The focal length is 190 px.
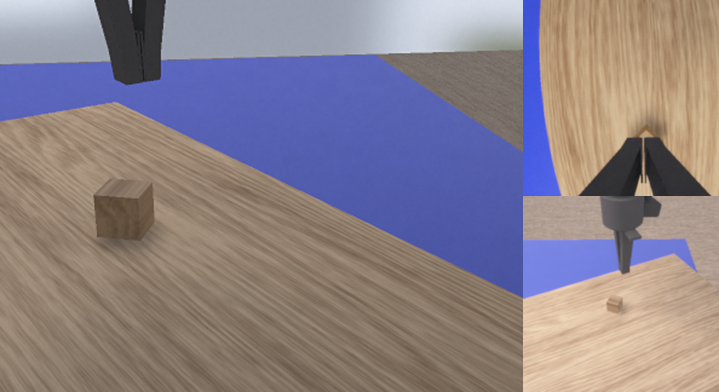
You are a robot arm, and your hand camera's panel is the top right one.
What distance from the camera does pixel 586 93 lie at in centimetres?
24.0

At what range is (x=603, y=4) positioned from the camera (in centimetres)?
22.7

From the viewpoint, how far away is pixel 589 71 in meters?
0.237

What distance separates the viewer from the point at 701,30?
213 mm

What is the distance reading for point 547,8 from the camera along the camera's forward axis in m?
0.239

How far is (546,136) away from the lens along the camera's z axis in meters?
0.256
